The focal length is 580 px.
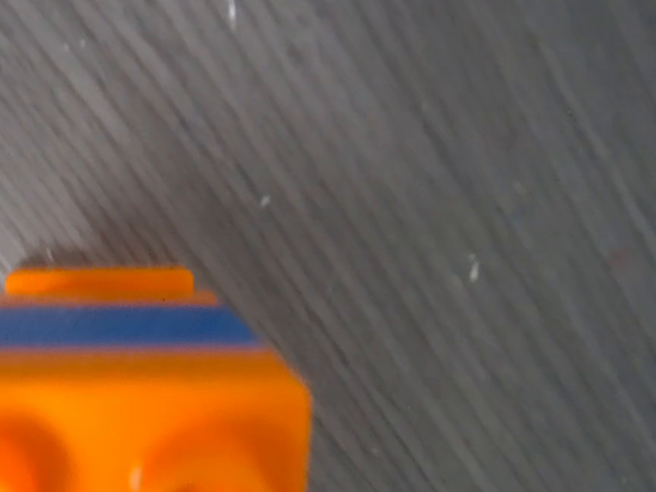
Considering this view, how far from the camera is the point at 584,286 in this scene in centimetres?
12.3

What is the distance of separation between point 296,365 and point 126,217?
40 mm

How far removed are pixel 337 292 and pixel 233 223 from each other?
2.2 centimetres

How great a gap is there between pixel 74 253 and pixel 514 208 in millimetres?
76

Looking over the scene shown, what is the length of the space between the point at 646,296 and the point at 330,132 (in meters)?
0.063

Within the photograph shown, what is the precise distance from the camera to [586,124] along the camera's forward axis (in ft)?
0.392

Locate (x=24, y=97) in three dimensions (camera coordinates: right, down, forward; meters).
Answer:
(-0.049, -0.024, 0.089)

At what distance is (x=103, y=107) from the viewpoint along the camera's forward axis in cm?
9.3

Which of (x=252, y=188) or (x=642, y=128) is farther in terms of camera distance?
(x=642, y=128)

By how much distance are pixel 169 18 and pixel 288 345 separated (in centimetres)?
5.6

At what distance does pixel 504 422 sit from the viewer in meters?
0.121

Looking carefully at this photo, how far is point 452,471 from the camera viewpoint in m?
0.119

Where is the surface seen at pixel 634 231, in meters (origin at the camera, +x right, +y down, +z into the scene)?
(0.049, -0.001, 0.124)

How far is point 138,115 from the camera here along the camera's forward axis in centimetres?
9.5

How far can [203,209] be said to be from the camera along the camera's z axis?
0.100 meters

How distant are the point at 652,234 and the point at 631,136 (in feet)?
0.054

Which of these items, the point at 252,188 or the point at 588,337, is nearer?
the point at 252,188

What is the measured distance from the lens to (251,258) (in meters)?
0.103

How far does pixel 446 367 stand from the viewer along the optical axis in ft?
0.382

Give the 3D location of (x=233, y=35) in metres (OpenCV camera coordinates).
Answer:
(-0.016, -0.032, 0.099)
